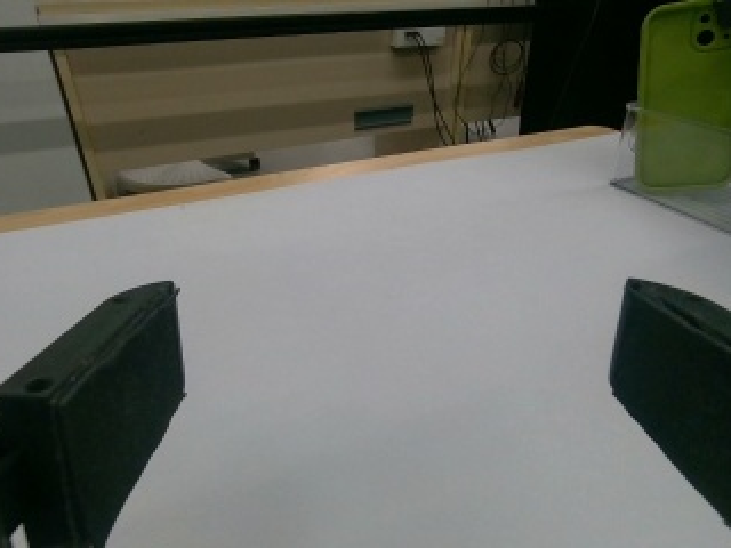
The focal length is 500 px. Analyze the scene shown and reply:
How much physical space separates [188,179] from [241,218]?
1591 mm

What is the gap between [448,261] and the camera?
35.2 cm

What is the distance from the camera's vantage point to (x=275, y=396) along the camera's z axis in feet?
0.78

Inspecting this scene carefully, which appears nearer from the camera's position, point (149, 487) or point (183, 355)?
point (149, 487)

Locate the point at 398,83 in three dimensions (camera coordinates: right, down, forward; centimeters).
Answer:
(10.3, -61.0, 158.9)

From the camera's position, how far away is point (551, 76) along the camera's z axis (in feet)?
4.78

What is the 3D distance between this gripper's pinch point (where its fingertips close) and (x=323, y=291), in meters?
0.21

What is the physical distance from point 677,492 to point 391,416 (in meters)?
0.12

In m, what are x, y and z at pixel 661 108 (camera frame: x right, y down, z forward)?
(0.263, -0.148, 0.452)

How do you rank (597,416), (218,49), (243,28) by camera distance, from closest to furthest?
(597,416) → (243,28) → (218,49)

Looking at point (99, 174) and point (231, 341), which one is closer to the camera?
point (231, 341)

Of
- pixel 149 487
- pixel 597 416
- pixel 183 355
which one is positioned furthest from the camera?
pixel 183 355

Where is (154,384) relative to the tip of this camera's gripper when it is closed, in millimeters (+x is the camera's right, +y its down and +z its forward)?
(-40, 11, -31)

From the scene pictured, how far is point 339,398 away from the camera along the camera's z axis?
0.778 ft

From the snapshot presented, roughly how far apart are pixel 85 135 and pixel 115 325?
1.45 m

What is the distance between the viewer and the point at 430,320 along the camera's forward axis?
11.49 inches

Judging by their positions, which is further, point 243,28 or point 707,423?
point 243,28

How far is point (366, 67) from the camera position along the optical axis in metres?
1.52

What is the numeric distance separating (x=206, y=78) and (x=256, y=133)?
21.0 centimetres

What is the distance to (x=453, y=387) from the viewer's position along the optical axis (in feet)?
0.81

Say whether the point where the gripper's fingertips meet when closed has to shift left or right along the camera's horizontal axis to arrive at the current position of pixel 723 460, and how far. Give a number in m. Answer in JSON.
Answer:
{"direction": "right", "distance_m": 0.051}

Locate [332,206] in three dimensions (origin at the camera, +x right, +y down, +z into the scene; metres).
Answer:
(-0.030, -0.059, 0.432)

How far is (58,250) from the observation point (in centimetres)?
36.3

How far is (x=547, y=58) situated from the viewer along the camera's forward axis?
143.8 centimetres

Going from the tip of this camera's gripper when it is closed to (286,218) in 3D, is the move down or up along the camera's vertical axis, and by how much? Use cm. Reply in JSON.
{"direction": "up", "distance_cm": 5.4}

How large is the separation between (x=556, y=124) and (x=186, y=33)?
3.501ft

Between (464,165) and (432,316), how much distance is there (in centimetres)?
27.5
